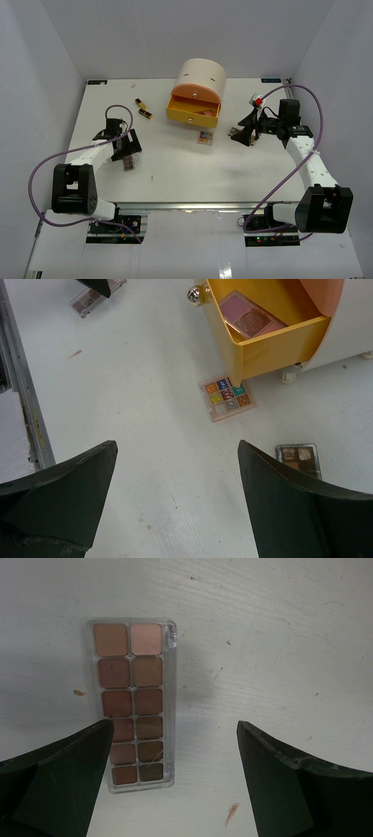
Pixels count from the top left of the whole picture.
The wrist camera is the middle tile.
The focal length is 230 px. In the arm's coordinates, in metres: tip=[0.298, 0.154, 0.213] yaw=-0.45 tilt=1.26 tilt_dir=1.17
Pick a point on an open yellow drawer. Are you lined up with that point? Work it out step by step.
Open yellow drawer: at (274, 343)
Where the gripper would land if lowered straight down: (204, 481)
Error right in the image ≈ 0.079 m
Error up in the image ≈ 0.100 m
Image right, in the arm's axes = (cos(yaw), sin(yaw)) = (cos(-0.45), sin(-0.45)) = (0.900, -0.435)
Image up, in the arm's axes = (-sin(yaw), cos(yaw)) = (0.435, 0.900)
Move = error right × image right + error up × image up = 0.079 × (0.900, -0.435) + 0.100 × (0.435, 0.900) = (0.115, 0.056) m
Goal = tip + move = (0.298, 0.154) + (0.115, 0.056) = (0.413, 0.210) m
Distance to move = √(0.115² + 0.056²) = 0.128 m
Lined up (within 0.02 m)? 0.128 ≥ 0.02, so no
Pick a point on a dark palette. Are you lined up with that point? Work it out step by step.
Dark palette: at (299, 459)
Where the gripper would land if lowered straight down: (204, 481)
Error right in the image ≈ 0.131 m
Error up in the image ≈ 0.027 m
Image right, in the arm's axes = (cos(yaw), sin(yaw)) = (cos(-0.45), sin(-0.45)) = (0.900, -0.435)
Image up, in the arm's axes = (-sin(yaw), cos(yaw)) = (0.435, 0.900)
Move = error right × image right + error up × image up = 0.131 × (0.900, -0.435) + 0.027 × (0.435, 0.900) = (0.130, -0.033) m
Goal = tip + move = (0.298, 0.154) + (0.130, -0.033) = (0.428, 0.121) m
Distance to move = √(0.130² + (-0.033)²) = 0.134 m
Lined up (within 0.02 m)? 0.134 ≥ 0.02, so no
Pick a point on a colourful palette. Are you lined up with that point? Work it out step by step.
Colourful palette: at (227, 397)
Where the gripper would land if lowered straight down: (204, 481)
Error right in the image ≈ 0.040 m
Error up in the image ≈ 0.128 m
Image right, in the arm's axes = (cos(yaw), sin(yaw)) = (cos(-0.45), sin(-0.45)) = (0.900, -0.435)
Image up, in the arm's axes = (-sin(yaw), cos(yaw)) = (0.435, 0.900)
Move = error right × image right + error up × image up = 0.040 × (0.900, -0.435) + 0.128 × (0.435, 0.900) = (0.092, 0.098) m
Goal = tip + move = (0.298, 0.154) + (0.092, 0.098) = (0.390, 0.252) m
Distance to move = √(0.092² + 0.098²) = 0.134 m
Lined up (within 0.02 m)? 0.134 ≥ 0.02, so no
